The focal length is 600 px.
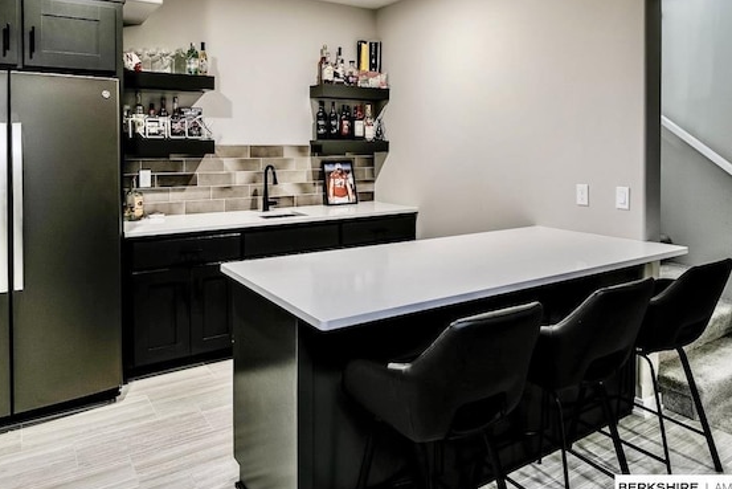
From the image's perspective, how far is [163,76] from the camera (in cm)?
369

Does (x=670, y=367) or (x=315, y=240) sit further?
(x=315, y=240)

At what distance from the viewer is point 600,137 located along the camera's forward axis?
3182 mm

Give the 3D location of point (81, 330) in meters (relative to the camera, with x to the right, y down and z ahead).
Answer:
(-1.44, 0.43, 3.05)

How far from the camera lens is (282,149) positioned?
4508 millimetres

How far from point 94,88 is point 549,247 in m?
2.35

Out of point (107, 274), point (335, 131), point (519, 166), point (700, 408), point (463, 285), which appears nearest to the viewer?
point (463, 285)

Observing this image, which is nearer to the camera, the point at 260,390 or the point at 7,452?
the point at 260,390

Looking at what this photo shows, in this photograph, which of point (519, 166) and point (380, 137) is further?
point (380, 137)

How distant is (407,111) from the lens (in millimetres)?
4609

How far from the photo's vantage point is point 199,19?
4049 mm

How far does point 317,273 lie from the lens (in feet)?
7.31

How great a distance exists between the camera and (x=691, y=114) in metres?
3.93

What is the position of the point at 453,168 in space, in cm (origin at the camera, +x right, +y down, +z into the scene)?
(62, -53, 421)

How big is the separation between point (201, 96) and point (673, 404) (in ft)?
11.2

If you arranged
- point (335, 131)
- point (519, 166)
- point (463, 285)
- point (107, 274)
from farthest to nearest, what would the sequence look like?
1. point (335, 131)
2. point (519, 166)
3. point (107, 274)
4. point (463, 285)

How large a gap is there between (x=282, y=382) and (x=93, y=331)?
1569 millimetres

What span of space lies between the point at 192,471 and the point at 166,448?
26cm

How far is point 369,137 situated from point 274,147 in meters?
0.78

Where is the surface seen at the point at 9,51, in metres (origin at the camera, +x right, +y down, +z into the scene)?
(-1.67, -0.91, 2.82)

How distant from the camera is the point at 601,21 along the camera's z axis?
10.2 feet

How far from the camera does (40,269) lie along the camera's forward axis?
2.90m

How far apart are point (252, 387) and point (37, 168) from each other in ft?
5.12
